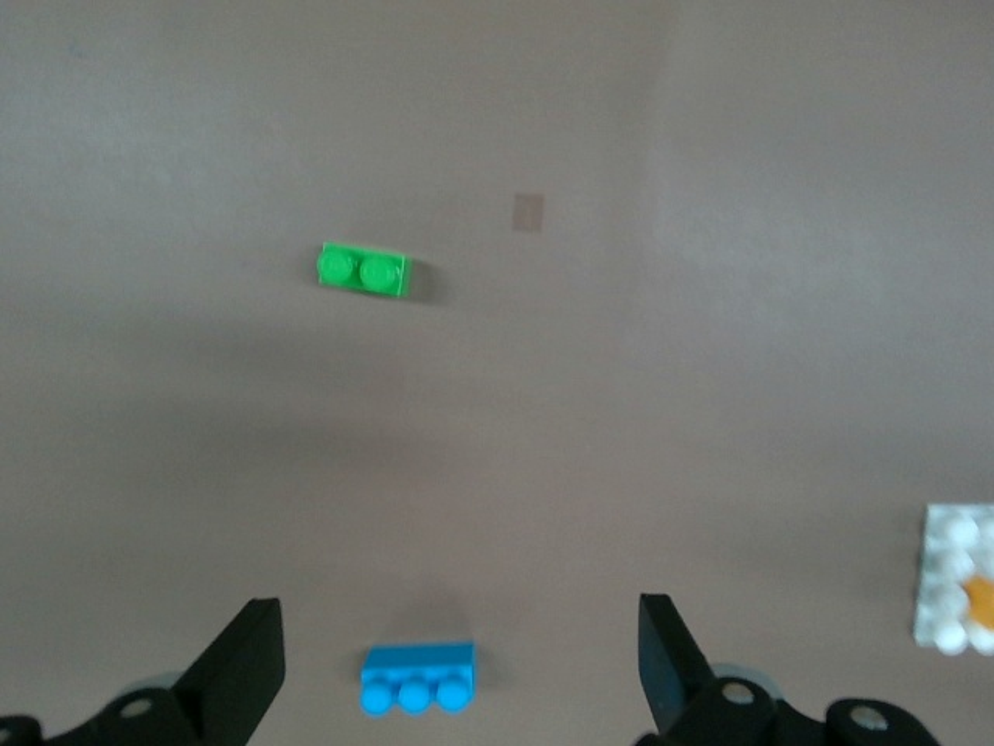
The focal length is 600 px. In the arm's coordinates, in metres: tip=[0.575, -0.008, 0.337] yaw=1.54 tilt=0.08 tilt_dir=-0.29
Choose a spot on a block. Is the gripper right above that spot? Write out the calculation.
Block: at (412, 676)
Going straight down, the gripper lands at: (497, 387)
Gap right in the picture ≈ -0.077 m
Gap up in the picture ≈ -0.240 m
Picture right, in the arm's axes = (cos(yaw), sin(yaw)) = (cos(1.54), sin(1.54)) = (0.031, 1.000)
Picture up, in the arm's axes = (-sin(yaw), cos(yaw)) = (-1.000, 0.031)
Move = gap right × picture right + gap up × picture up = -0.077 × (0.031, 1.000) + (-0.240) × (-1.000, 0.031) = (0.238, -0.084) m
Target = tip + move = (0.575, -0.008) + (0.238, -0.084) = (0.813, -0.092) m
Length of the move = √(0.238² + (-0.084)²) = 0.252 m
Lined up (within 0.02 m)? 0.252 ≥ 0.02, so no
